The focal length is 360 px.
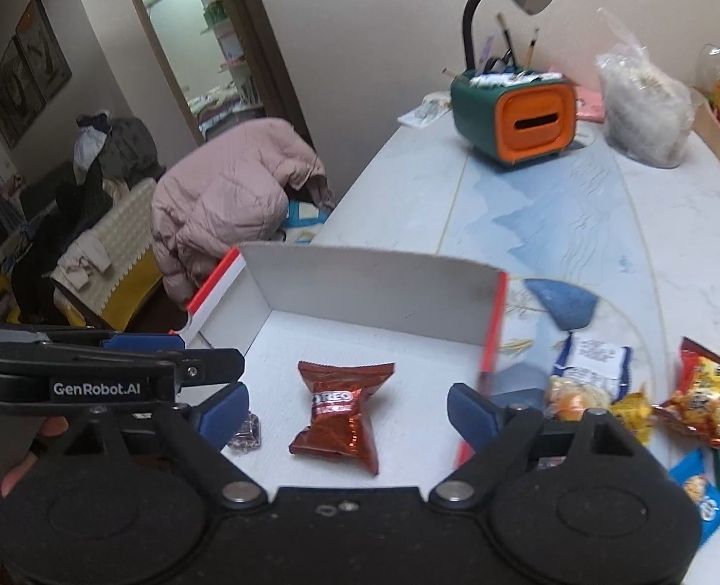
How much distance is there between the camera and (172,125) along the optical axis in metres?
1.697

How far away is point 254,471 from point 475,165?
565mm

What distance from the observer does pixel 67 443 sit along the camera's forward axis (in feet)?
0.193

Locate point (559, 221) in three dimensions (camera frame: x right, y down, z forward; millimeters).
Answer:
(277, -99, 441)

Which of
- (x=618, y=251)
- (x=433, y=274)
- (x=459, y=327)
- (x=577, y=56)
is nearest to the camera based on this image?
(x=433, y=274)

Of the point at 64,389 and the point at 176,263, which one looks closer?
the point at 64,389

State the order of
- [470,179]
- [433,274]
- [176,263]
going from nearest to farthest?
[433,274] < [470,179] < [176,263]

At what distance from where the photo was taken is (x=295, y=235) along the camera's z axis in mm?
1037

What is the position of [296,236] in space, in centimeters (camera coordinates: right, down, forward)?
(-18.3, -16.3, 103.2)

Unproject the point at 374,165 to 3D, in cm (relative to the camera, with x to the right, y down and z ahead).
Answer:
(2.7, -24.1, 65.7)

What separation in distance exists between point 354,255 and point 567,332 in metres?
0.232

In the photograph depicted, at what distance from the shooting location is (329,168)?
134.1cm

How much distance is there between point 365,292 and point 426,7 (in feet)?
2.959

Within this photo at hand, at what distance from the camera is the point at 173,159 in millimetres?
1749

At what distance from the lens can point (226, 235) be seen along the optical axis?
0.899 m

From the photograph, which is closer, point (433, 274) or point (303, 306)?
point (433, 274)

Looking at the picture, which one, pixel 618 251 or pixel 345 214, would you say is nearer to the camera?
pixel 618 251

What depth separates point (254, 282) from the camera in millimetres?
410

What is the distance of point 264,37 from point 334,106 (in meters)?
1.631

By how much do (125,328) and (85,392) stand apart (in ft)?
5.868

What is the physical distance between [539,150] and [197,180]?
2.862 ft

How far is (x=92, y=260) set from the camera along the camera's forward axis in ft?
4.158

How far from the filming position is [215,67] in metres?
2.792
